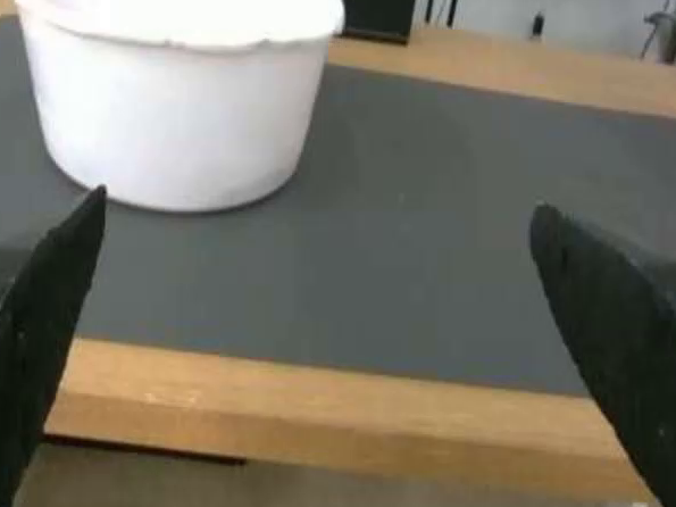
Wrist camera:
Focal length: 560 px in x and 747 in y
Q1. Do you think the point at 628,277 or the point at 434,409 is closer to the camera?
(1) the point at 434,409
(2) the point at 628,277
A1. (2) the point at 628,277

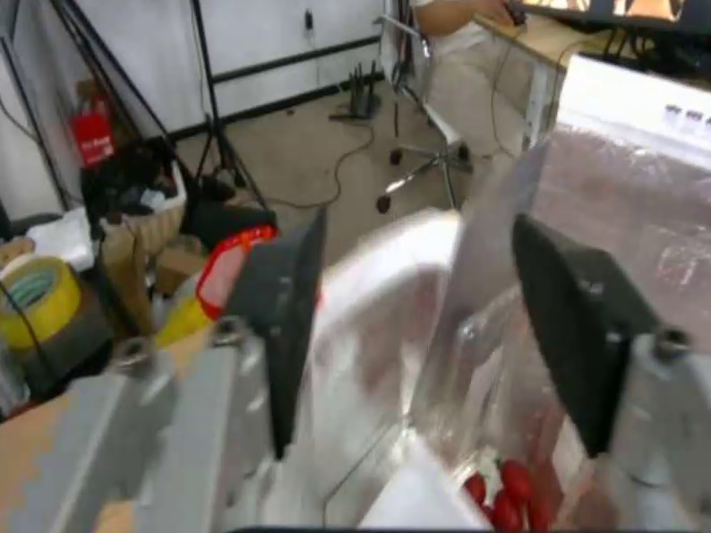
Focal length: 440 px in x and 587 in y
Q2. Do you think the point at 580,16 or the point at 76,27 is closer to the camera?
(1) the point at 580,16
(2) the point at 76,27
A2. (1) the point at 580,16

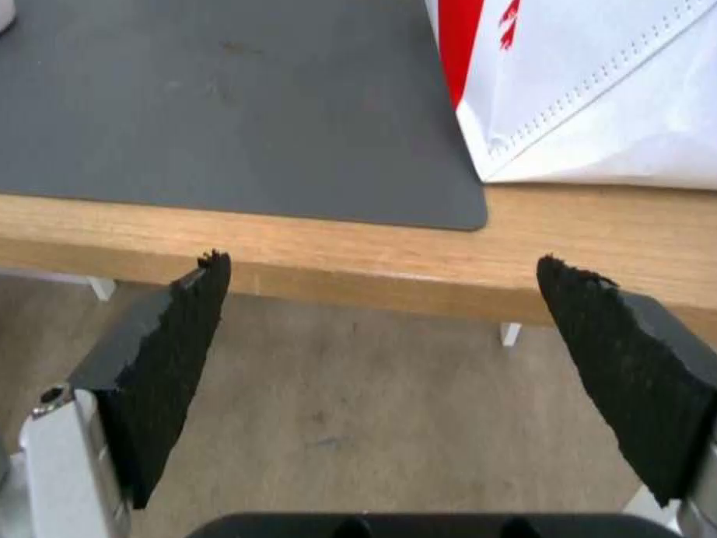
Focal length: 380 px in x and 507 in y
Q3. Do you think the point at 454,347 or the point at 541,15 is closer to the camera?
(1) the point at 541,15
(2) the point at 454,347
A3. (1) the point at 541,15

